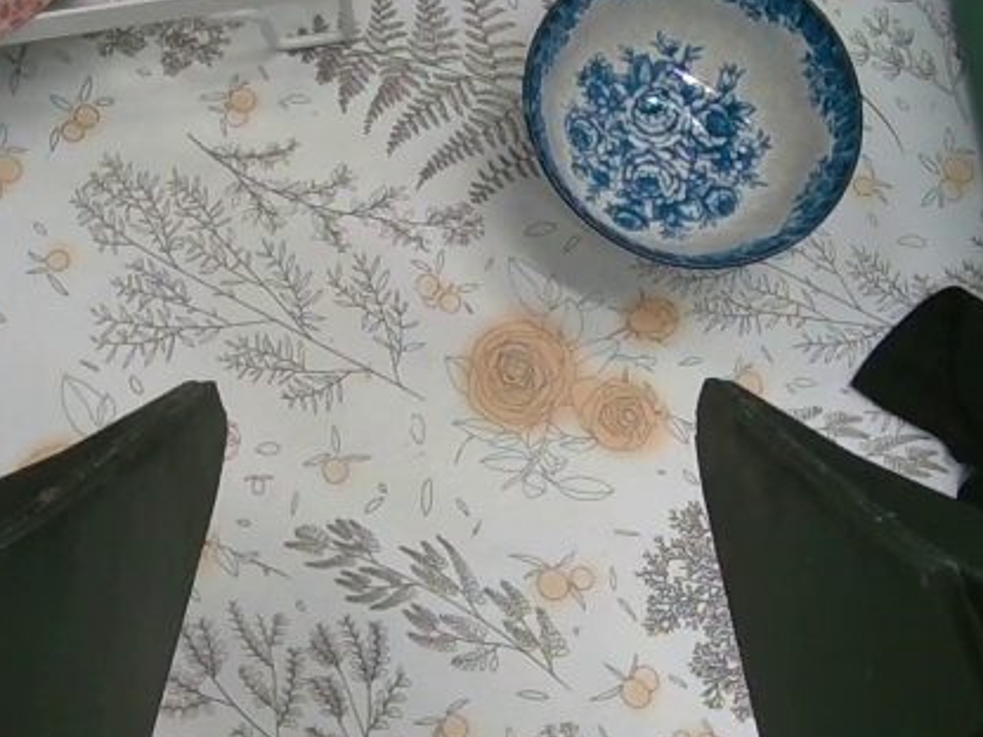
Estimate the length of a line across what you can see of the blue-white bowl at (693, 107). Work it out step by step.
Physical span ≈ 11.7 cm
Opposite edges: (525, 107), (861, 107)
Apparent span = 861 − 525 = 336 px
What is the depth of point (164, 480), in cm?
12.0
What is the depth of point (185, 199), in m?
0.357
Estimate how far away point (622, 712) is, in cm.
32.7
